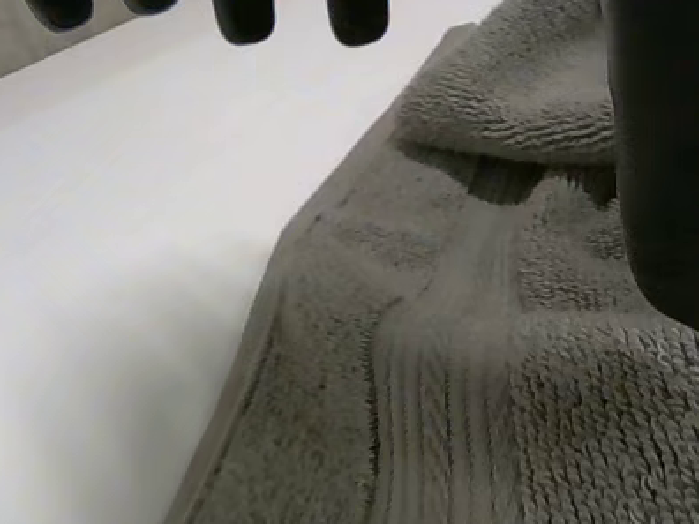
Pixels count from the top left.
(1) Estimate how far from the lens the point at [110, 69] is. (in inches) Leave out the unit.
Solution: 22.9
(2) What's the z-distance of the point at [166, 44] from the camera? (in inches) Leave out the unit.
Solution: 23.6
(3) Looking at this photo, what's the depth of the point at [67, 80]? (in inches) Leave out the unit.
Solution: 23.1
(4) Check if the point at [195, 4] is closer to camera than the point at [106, 69].
Solution: Nope.
(5) If you stretched a string from the point at [166, 44] straight to the point at [184, 7], how long would it be? (in inches) Leave out the unit.
Solution: 4.5
(6) Let me know the depth of the point at [212, 46]. (in inches) Leave out the unit.
Solution: 22.2
(7) camera to the point at [184, 7] distance pls
(in inches) Leave out the unit.
Solution: 27.2
